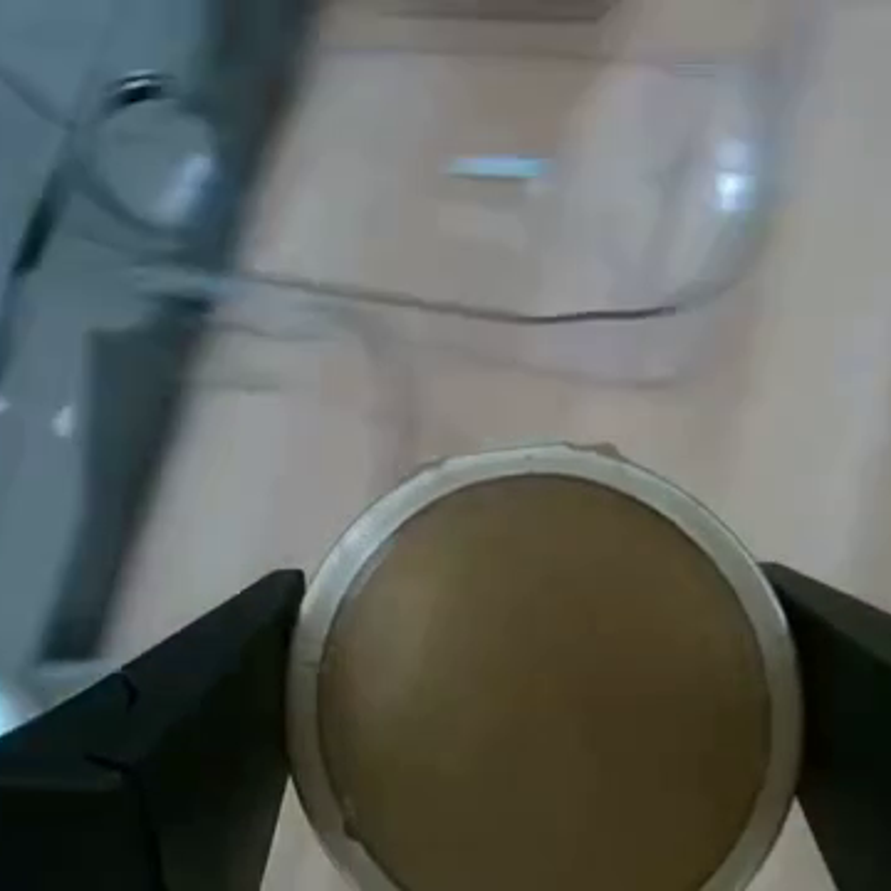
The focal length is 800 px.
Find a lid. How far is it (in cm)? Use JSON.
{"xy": [545, 701], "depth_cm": 8.9}
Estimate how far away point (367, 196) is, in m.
0.38
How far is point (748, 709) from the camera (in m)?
0.09
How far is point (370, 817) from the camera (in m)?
0.09
